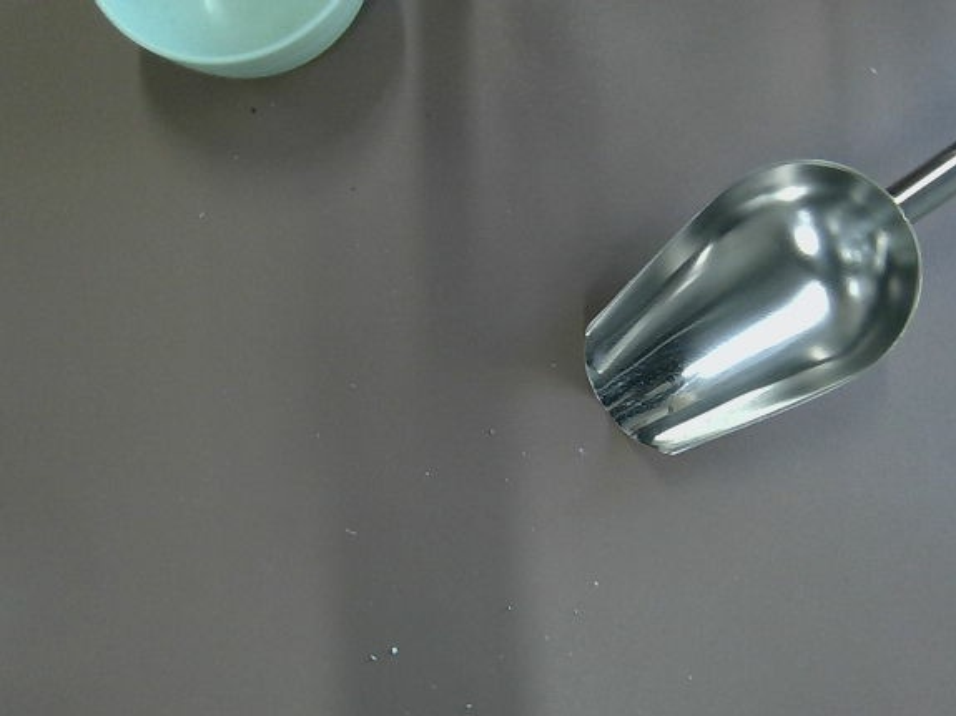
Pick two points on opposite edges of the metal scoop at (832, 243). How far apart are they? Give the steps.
Physical span ~ 9.0 cm
Endpoints: (795, 161), (883, 352)
Span in pixels = sqrt((883 - 795)**2 + (352 - 161)**2) = 210 px
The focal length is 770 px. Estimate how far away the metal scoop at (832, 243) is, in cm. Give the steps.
Distance from the camera = focal length * physical span / span in pixels = 770 * 9.0 / 210 = 33.0 cm
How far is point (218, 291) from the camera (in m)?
0.381
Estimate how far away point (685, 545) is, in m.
0.361
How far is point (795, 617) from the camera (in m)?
0.356
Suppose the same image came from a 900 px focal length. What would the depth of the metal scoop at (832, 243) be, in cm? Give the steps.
Distance from the camera = focal length * physical span / span in pixels = 900 * 9.0 / 210 = 38.6 cm
